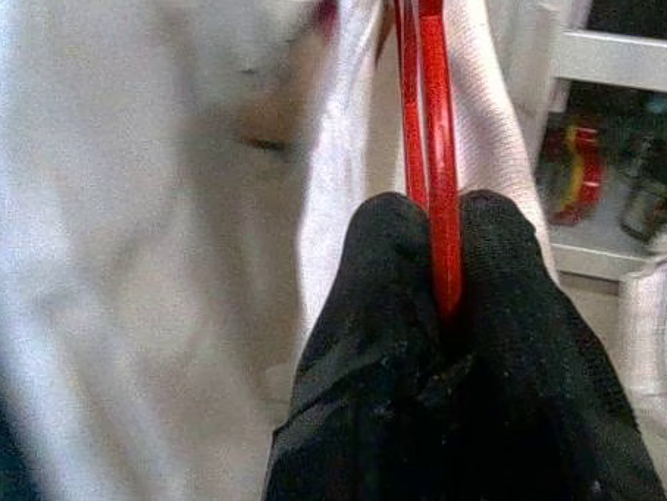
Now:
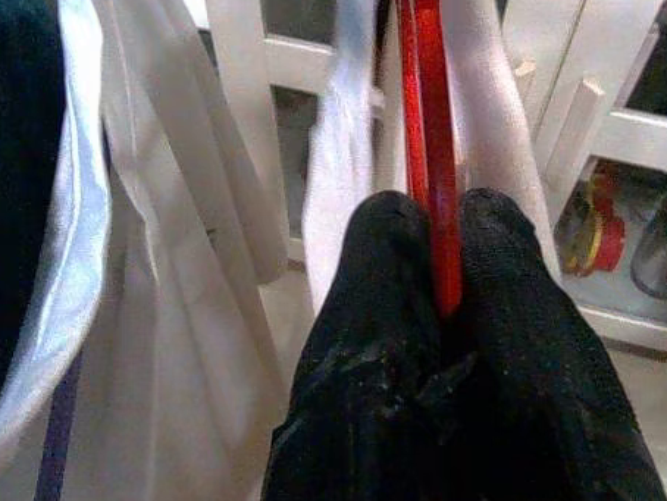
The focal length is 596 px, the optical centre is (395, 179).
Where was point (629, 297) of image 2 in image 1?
[614, 240]
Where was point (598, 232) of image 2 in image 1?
[578, 174]
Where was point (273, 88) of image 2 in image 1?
[284, 46]
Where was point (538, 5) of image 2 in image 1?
out of view
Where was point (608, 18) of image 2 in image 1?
out of view
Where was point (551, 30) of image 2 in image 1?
out of view
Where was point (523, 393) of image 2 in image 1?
on the gripper
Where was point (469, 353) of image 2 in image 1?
on the gripper
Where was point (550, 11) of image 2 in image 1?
out of view
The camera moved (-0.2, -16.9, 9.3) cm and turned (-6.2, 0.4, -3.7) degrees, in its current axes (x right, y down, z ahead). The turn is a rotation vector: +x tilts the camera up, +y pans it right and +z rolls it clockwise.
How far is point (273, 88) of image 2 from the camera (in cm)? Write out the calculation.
In image 1: (284, 46)
Lens distortion: small
With the camera's turn undone = (284, 46) rotated by (6.2, -0.4, 3.7) degrees = (287, -31)
Parallax in y = -31 − 88 = -119 px
Pixels from centre = -31 − 179 = -210 px
Depth = (focal length × move down − pixels from centre × move ahead) ÷ parallax = (596 × (-16.9) − (-210) × 9.3) ÷ (-119) = (-10072.4 − (-1953)) ÷ (-119) = -8119.4 ÷ (-119) = 68.2 cm
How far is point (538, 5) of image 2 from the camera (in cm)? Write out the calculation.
In image 1: out of view, so can't triangulate
Depth by eye ≈ 50.5 cm
